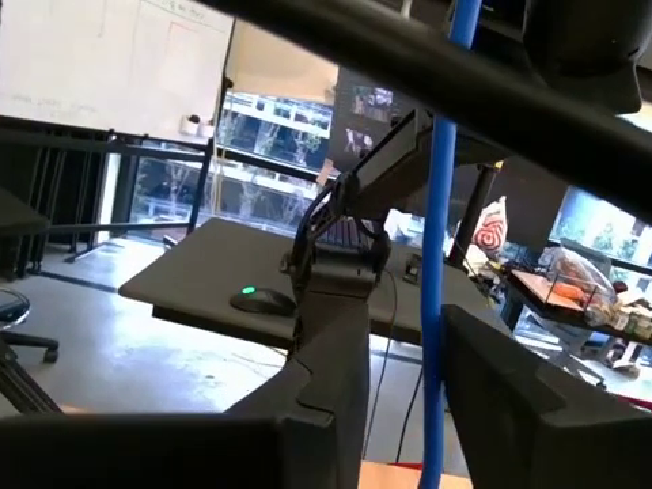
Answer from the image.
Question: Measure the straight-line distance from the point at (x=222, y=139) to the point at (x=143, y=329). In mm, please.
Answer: 1471 mm

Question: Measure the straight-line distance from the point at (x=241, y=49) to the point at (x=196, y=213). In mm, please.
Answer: 1179 mm

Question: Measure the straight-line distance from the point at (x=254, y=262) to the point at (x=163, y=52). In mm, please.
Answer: 2037 mm

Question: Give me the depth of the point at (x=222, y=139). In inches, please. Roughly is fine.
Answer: 127 in

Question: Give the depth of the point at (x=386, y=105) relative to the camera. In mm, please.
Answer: 982 mm

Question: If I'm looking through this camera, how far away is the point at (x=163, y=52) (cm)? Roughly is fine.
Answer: 261 cm

